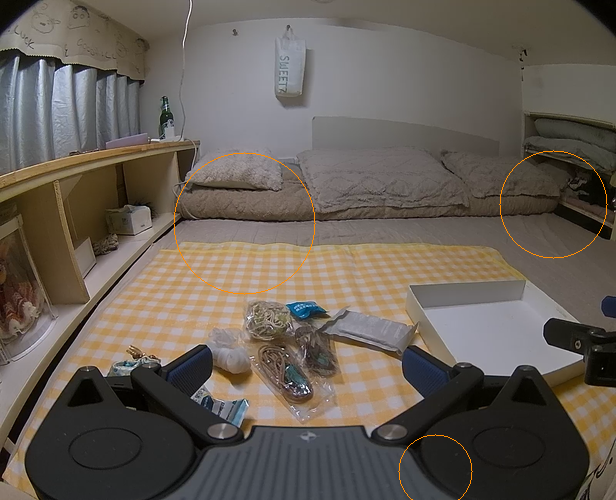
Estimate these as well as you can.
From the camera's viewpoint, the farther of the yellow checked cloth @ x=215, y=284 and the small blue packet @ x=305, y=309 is the yellow checked cloth.
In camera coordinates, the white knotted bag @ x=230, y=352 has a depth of 359 mm.
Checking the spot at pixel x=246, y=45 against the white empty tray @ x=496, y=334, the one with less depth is the white empty tray @ x=496, y=334.
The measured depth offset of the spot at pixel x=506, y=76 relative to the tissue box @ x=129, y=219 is 323 mm.
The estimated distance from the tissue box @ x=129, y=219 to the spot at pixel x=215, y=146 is 682 mm.
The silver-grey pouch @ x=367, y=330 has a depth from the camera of 440 mm.
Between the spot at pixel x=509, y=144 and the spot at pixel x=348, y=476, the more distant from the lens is the spot at pixel x=509, y=144.
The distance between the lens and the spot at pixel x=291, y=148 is 1306 mm.
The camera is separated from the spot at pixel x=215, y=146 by 1262 mm.
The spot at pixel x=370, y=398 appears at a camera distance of 335 mm.
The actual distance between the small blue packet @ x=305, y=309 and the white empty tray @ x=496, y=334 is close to 354 mm.
